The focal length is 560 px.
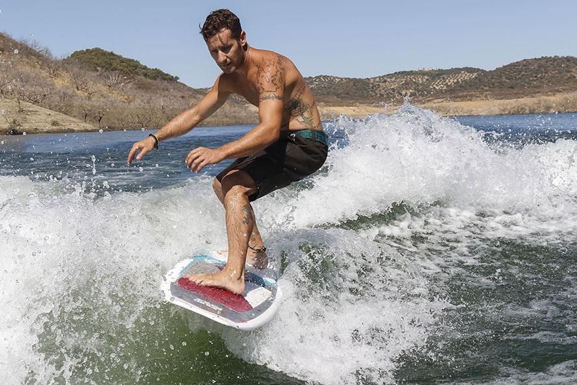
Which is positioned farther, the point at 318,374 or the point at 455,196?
the point at 455,196

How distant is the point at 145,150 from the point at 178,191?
11.9ft

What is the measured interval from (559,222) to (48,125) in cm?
2636

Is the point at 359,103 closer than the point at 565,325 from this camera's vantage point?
No

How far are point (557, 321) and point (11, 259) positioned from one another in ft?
13.0

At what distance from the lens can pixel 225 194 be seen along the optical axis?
13.5 feet

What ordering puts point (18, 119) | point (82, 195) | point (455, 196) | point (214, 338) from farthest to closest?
1. point (18, 119)
2. point (455, 196)
3. point (82, 195)
4. point (214, 338)

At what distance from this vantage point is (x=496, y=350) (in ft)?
12.6

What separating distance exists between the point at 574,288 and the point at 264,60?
3390 mm

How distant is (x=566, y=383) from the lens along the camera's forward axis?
10.8ft

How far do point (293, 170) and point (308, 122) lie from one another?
383mm

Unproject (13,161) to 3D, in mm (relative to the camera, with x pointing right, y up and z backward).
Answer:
(-7227, 808, -14810)

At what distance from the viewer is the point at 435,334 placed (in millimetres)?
4141

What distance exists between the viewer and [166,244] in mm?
5128

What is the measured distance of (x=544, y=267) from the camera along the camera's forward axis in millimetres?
5671

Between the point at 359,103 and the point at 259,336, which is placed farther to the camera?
the point at 359,103

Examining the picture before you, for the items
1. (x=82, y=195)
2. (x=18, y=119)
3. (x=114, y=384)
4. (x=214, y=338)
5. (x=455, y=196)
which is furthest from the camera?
(x=18, y=119)

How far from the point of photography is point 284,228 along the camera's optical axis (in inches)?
268

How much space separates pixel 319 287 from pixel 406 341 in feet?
3.30

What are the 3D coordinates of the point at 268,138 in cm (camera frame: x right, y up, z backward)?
(-13, 36, -367)

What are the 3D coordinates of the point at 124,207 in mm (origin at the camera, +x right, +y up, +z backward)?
(-1796, -164, -6164)

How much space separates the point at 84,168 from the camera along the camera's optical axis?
1359 cm

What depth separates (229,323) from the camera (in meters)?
3.63
